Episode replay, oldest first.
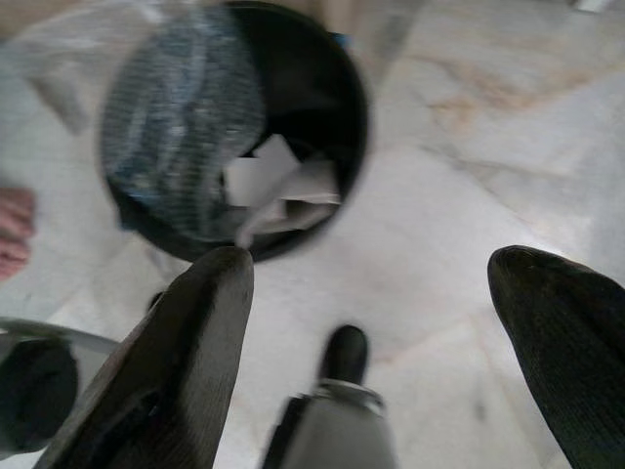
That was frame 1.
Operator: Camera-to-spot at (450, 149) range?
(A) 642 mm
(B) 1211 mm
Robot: (A) 642 mm
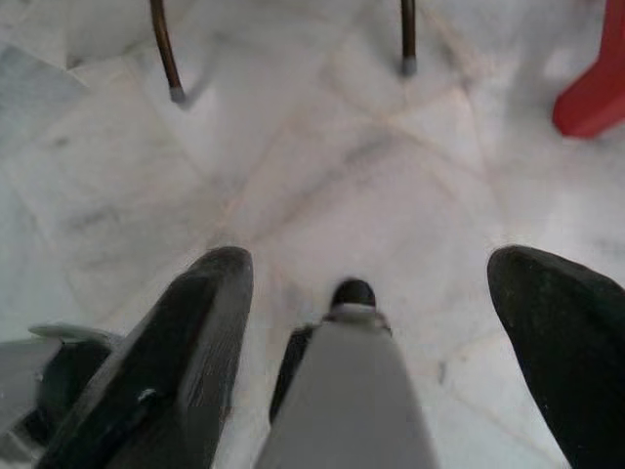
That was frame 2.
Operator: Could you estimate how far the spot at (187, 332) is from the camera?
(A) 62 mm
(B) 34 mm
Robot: (A) 62 mm
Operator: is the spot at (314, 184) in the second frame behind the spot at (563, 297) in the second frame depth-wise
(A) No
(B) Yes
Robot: (B) Yes
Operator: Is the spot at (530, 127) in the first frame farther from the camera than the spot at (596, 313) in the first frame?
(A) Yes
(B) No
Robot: (A) Yes
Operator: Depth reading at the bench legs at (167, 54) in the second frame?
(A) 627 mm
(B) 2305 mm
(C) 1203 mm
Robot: (A) 627 mm
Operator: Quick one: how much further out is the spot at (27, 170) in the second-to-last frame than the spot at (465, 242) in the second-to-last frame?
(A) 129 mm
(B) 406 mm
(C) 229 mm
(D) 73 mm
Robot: (A) 129 mm
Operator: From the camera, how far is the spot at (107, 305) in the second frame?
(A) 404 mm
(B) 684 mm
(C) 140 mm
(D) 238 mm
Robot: (B) 684 mm
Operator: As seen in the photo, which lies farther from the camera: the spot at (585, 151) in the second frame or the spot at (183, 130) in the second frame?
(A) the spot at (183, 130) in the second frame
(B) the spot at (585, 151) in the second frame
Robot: (A) the spot at (183, 130) in the second frame
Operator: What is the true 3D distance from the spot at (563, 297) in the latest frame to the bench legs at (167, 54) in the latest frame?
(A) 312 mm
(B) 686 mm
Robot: (B) 686 mm
